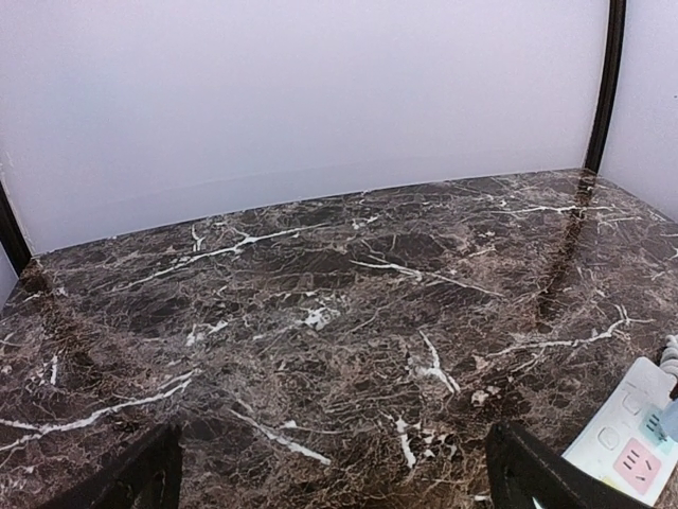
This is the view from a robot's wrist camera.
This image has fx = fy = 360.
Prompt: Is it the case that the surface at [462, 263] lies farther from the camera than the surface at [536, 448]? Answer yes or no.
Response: Yes.

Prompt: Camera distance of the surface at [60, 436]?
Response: 21.4 cm.

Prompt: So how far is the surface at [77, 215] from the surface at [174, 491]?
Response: 52.9 cm.

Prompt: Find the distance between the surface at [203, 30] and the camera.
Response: 39.3 cm.

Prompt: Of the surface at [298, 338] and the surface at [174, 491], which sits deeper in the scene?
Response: The surface at [298, 338].

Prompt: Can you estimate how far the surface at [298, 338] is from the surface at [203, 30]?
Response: 40.0 cm.

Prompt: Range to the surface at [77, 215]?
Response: 46.4 cm.

